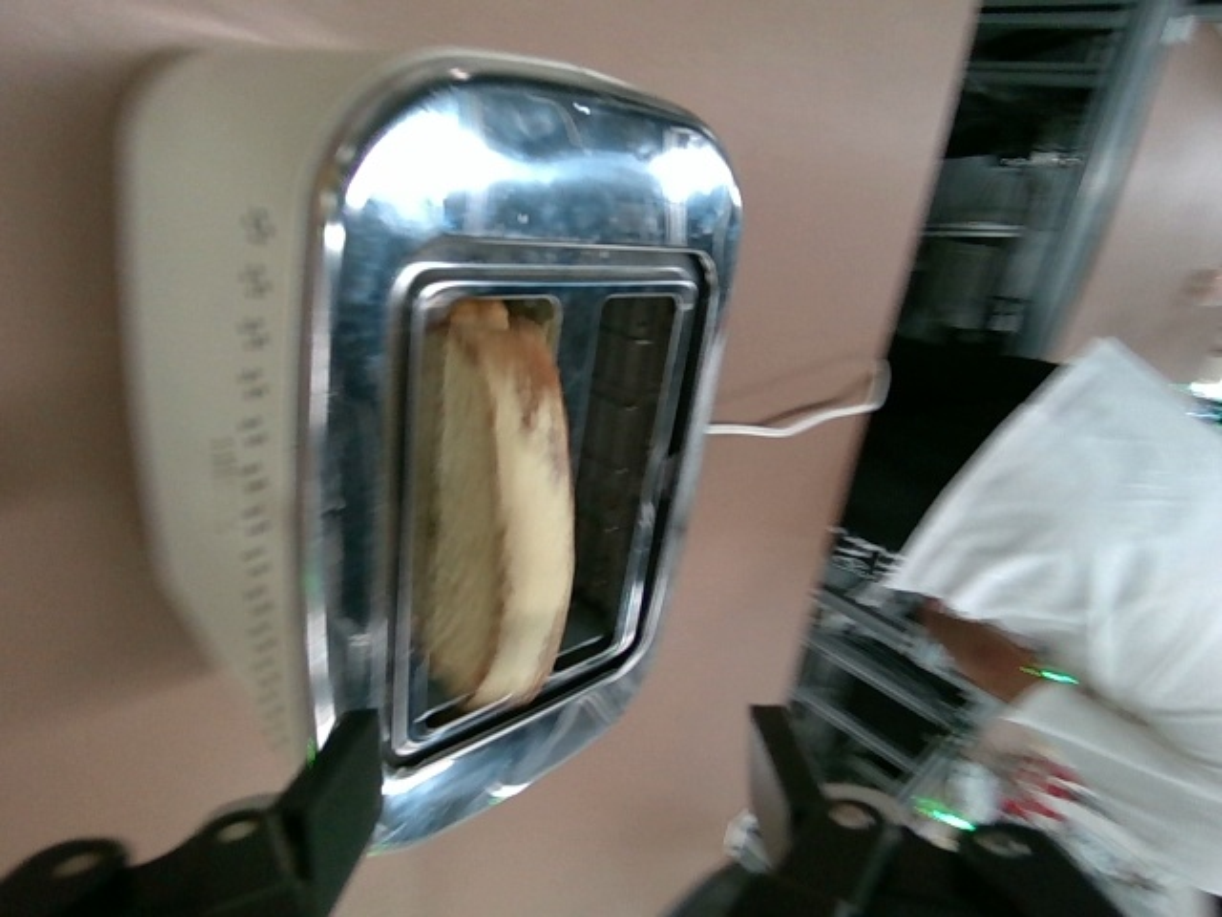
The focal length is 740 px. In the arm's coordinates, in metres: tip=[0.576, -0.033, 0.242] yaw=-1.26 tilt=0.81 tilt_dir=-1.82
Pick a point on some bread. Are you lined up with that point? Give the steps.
Bread: pixel (499, 568)
Where the gripper would land, going straight down: (477, 646)
Gap right in the image: about 0.007 m
Gap up in the image: about 0.024 m
Image right, in the arm's axes = (cos(yaw), sin(yaw)) = (cos(-1.26), sin(-1.26)) = (0.306, -0.952)
Image up, in the arm's axes = (-sin(yaw), cos(yaw)) = (0.952, 0.306)
Move = gap right * image right + gap up * image up = 0.007 * (0.306, -0.952) + 0.024 * (0.952, 0.306) = (0.025, 0.001) m
New position = tip + move = (0.576, -0.033) + (0.025, 0.001) = (0.601, -0.032) m
Distance to move = sqrt(0.025^2 + 0.001^2) = 0.025 m
Lined up (within 0.02 m)? 0.025 >= 0.02, so no
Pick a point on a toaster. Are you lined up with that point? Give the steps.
Toaster: pixel (316, 199)
Where the gripper would land, going straight down: (477, 646)
Gap right in the image: about -0.007 m
Gap up in the image: about 0.106 m
Image right, in the arm's axes = (cos(yaw), sin(yaw)) = (cos(-1.26), sin(-1.26)) = (0.306, -0.952)
Image up, in the arm's axes = (-sin(yaw), cos(yaw)) = (0.952, 0.306)
Move = gap right * image right + gap up * image up = -0.007 * (0.306, -0.952) + 0.106 * (0.952, 0.306) = (0.099, 0.039) m
New position = tip + move = (0.576, -0.033) + (0.099, 0.039) = (0.675, 0.006) m
Distance to move = sqrt(0.099^2 + 0.039^2) = 0.106 m
Lined up (within 0.02 m)? 0.106 >= 0.02, so no
